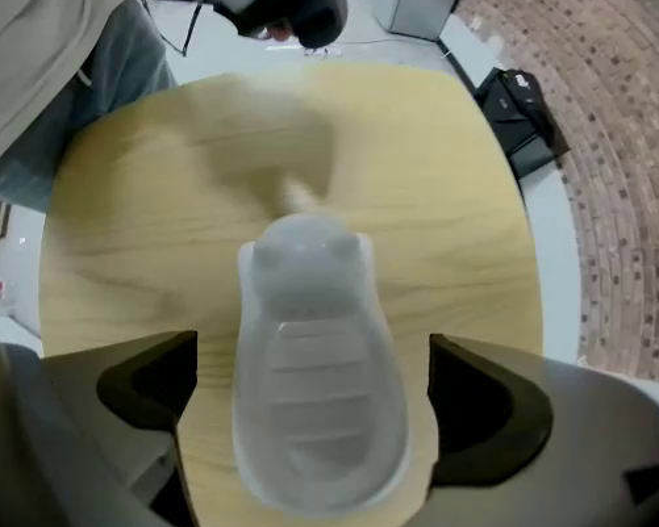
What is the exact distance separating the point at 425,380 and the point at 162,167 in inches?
12.90

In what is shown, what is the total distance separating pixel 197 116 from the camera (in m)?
0.160

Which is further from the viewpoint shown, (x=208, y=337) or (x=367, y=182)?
(x=367, y=182)

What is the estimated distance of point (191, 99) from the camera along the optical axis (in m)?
0.160

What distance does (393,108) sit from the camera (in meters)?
0.186

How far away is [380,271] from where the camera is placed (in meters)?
0.166

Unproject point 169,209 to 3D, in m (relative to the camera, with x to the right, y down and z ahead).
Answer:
(-0.152, -0.048, 0.150)

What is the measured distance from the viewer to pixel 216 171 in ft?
0.520

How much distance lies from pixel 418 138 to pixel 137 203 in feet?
1.015

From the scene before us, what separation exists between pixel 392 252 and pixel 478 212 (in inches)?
4.29

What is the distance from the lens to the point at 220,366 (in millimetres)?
144

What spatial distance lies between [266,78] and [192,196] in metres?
0.172

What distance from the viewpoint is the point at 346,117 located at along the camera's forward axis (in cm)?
17.8

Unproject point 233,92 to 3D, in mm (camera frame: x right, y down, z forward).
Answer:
(-108, -199, 167)

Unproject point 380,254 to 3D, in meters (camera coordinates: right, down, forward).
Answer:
(0.043, -0.007, 0.168)

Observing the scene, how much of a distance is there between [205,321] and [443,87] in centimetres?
39.8

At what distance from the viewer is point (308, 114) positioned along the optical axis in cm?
17.4

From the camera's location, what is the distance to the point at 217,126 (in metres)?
0.162

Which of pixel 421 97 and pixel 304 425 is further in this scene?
pixel 421 97

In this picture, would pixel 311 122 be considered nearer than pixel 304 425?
No

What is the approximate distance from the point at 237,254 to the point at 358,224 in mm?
104
